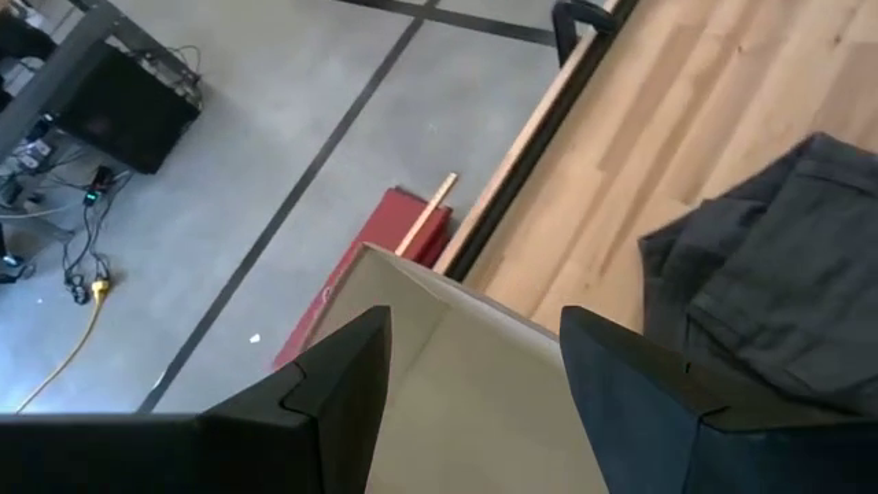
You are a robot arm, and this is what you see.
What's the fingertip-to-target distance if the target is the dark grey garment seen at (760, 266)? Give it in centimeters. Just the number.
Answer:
37.8
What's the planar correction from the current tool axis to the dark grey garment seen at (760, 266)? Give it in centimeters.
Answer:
right by 26.4 / down by 8.7
